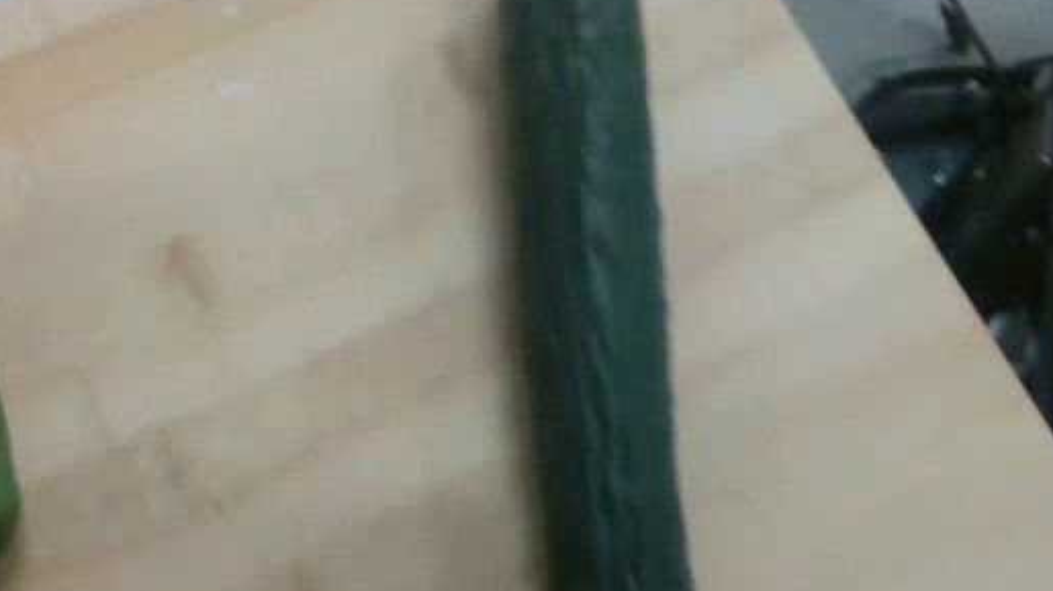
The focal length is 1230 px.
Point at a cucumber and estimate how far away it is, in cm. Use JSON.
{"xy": [593, 328], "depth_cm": 30.5}
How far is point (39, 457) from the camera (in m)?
0.333
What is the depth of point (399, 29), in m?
0.363
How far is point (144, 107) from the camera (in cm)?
35.7
